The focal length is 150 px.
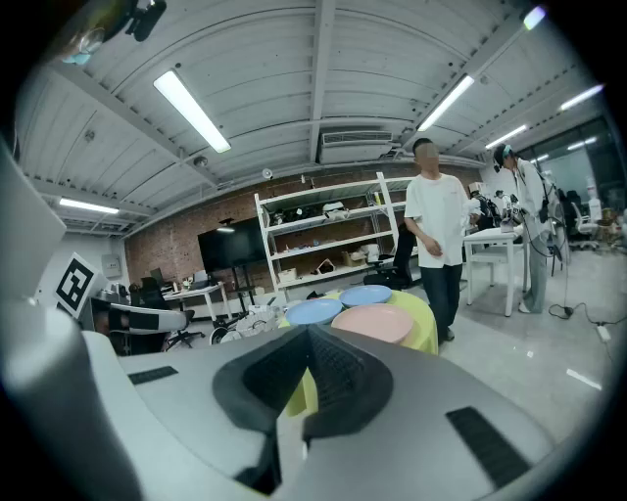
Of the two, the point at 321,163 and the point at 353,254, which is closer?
the point at 353,254

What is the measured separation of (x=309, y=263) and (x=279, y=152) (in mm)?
2163

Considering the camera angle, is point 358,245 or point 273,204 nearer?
point 273,204

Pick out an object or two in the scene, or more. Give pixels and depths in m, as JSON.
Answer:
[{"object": "pink plate", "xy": [374, 323], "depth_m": 0.448}]

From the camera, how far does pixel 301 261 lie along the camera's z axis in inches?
107.40

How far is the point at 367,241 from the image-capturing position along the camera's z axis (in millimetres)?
2732

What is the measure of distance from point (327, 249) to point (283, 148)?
203.2 cm

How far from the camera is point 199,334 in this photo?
1.872m

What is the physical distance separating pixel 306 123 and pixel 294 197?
1.076 meters

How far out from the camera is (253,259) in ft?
7.443

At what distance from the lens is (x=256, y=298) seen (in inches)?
105.96

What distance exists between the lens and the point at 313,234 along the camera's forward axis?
2.736m

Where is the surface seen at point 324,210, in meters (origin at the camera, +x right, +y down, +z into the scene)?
(0.232, -0.673, 2.268)

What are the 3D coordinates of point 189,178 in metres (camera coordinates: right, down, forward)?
(-2.317, -1.448, 2.201)

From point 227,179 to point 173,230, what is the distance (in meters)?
1.728

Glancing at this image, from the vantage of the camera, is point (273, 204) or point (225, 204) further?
point (225, 204)

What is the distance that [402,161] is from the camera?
8.824 ft

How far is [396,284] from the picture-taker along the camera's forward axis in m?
1.487
